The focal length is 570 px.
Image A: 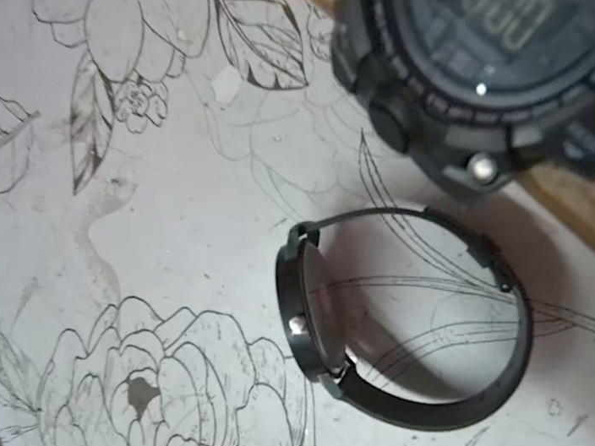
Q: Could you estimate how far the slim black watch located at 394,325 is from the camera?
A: 7.1 in
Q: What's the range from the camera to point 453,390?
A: 6.8 in
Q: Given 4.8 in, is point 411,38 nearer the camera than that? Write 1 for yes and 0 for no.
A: 1
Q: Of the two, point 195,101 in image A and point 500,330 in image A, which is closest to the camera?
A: point 500,330 in image A
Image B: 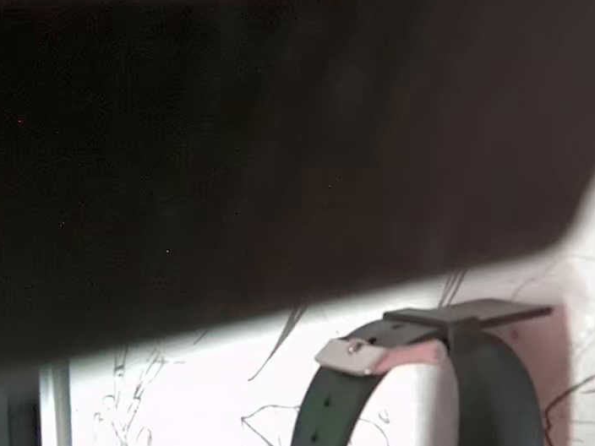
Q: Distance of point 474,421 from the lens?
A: 4.7 in
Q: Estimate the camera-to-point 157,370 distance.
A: 6.9 in
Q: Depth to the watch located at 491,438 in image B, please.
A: 4.6 in
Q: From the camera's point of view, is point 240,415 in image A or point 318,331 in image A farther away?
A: point 240,415 in image A
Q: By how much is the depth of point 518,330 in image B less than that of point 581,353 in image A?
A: 1.4 in
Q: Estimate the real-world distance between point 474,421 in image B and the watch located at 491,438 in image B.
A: 0.2 in
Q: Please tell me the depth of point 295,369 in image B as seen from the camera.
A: 5.9 in
